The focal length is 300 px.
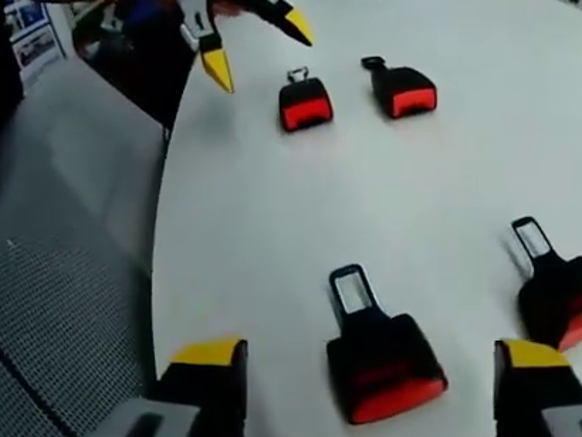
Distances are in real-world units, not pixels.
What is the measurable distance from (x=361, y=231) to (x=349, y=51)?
32.7 cm

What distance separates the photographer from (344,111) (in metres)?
0.292

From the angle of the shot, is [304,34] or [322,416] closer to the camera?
[322,416]

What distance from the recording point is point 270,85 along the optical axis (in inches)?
15.06

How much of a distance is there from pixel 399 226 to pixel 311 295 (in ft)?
0.244

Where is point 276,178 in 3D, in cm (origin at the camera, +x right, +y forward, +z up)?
(-1.3, 25.7, 3.4)

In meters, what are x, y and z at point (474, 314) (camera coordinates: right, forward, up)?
(0.100, 0.139, -0.056)

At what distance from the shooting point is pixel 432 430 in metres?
0.111

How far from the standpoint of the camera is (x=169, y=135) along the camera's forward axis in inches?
15.70

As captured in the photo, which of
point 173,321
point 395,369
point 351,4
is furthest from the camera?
point 351,4

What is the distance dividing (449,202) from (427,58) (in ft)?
0.842

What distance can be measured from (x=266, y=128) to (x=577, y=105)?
1.183ft

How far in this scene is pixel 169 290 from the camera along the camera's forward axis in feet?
0.720

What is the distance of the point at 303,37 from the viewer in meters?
0.286

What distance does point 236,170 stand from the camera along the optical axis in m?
0.281

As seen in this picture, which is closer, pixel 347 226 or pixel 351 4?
pixel 347 226

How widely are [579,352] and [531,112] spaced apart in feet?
0.787

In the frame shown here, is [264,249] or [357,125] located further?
[357,125]

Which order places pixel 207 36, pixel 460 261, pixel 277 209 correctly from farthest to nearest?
pixel 207 36 → pixel 277 209 → pixel 460 261

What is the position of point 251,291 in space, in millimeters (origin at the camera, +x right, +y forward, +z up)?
(-27, 196, -48)

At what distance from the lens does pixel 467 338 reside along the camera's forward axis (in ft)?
0.436

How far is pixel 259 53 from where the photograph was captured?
497 mm

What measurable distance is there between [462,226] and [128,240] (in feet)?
0.950
